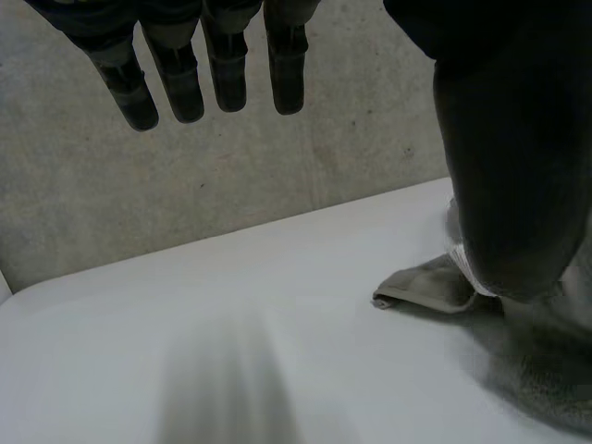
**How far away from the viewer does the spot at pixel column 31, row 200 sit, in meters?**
It's roughly 0.605 m from the lens.

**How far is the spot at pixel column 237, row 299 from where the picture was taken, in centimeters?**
Somewhere near 42.3 cm.

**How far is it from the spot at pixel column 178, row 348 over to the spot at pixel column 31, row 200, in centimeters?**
Roughly 44.8 cm.

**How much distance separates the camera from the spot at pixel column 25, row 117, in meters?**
About 0.572 m.

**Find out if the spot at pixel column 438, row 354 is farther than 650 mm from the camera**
no

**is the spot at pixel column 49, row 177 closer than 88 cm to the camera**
yes

